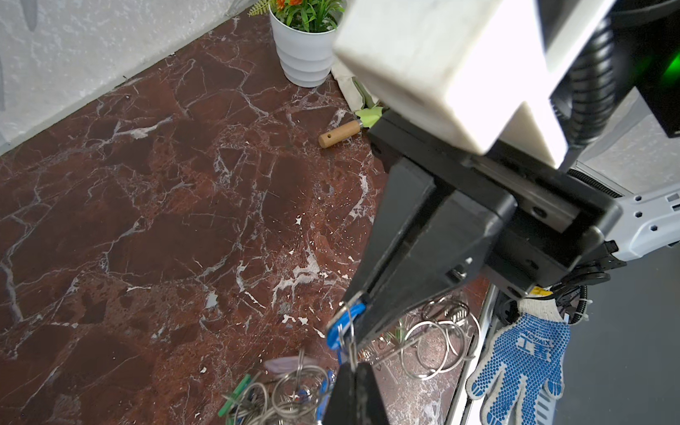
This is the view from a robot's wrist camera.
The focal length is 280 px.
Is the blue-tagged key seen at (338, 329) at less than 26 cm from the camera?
Yep

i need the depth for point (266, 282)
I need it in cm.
39.6 cm

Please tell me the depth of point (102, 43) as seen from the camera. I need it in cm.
50.5 cm

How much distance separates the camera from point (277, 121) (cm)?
52.9 cm

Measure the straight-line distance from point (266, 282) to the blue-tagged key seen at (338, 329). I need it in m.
0.296 m

